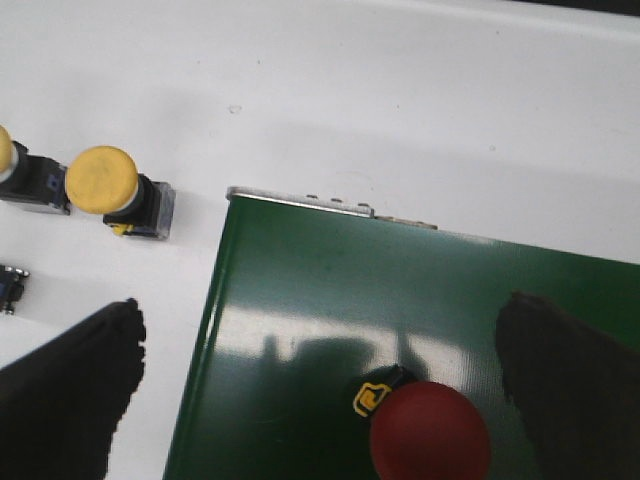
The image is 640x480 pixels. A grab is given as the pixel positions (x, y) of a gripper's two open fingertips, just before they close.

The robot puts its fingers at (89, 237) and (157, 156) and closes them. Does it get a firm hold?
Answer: Yes

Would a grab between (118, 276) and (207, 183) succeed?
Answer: No

